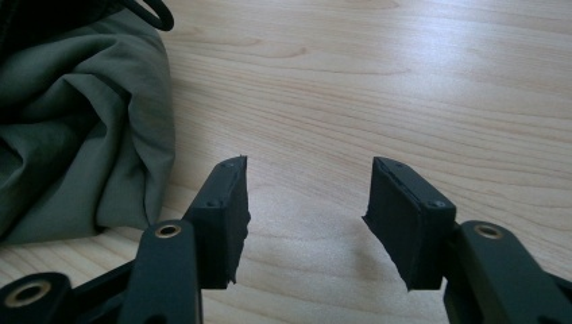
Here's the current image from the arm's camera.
How much distance separates the camera from the spot at pixel (x=394, y=92) in mm? Number only. -> 167
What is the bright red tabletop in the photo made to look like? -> It's light wood, not red.
At what distance from the camera does the spot at pixel (x=250, y=309) appear in mm? Number only. -> 118
Now find how far the spot at pixel (x=394, y=92) is from the cloth at (x=73, y=128). (in mm) Number only. -> 171
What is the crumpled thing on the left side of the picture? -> Grey-green fabric
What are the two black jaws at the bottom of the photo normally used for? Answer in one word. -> Gripping
